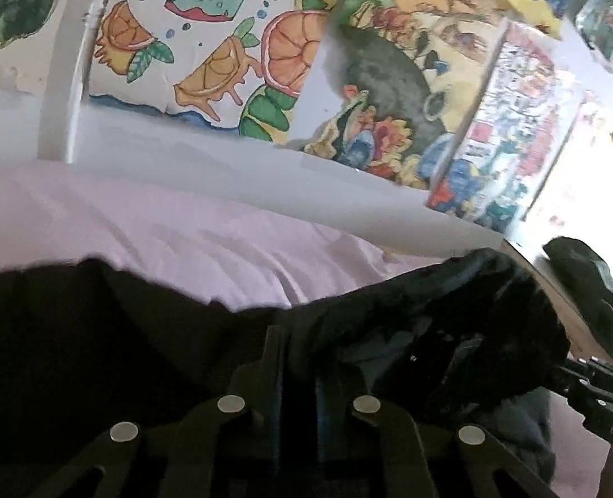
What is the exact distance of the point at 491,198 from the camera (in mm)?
606

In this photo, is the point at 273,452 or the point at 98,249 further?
the point at 98,249

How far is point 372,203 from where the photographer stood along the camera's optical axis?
1.743 ft

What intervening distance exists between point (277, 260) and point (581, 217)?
0.910 m

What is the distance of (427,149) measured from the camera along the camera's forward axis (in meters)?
0.504

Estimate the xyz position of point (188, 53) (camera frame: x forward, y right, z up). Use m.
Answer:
(0.329, -0.130, 0.220)

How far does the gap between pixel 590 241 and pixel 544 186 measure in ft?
1.331

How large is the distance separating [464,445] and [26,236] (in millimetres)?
288

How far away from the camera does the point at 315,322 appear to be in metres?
0.110

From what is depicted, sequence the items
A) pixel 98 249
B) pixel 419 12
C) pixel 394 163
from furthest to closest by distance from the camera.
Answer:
pixel 394 163
pixel 419 12
pixel 98 249

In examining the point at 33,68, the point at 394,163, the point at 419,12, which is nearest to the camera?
the point at 33,68

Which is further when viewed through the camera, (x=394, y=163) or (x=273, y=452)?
(x=394, y=163)

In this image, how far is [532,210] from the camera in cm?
66.6

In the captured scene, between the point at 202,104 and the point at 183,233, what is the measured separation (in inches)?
6.48

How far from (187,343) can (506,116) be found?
24.11 inches

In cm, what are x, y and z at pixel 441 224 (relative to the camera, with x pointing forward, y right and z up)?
(59.9, 24.6, 4.5)

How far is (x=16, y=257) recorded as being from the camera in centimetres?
18.3

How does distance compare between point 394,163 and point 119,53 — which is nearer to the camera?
point 119,53

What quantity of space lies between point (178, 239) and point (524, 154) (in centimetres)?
63.2

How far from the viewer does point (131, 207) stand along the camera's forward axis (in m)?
0.300

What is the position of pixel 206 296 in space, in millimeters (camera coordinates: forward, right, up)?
(277, -82, -39)

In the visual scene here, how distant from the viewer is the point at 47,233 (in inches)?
8.50

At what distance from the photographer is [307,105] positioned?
417 mm
